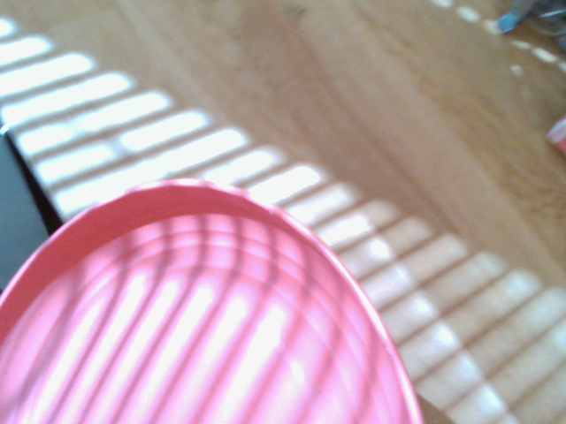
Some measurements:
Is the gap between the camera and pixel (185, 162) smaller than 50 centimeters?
Yes.
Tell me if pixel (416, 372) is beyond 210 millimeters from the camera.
Yes.
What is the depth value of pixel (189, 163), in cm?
Estimated at 35.0 centimeters.
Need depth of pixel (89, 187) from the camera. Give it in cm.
The depth is 32.8 centimeters.
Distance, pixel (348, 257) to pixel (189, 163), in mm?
120 millimeters or so.
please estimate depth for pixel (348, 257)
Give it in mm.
I'd estimate 349 millimeters.
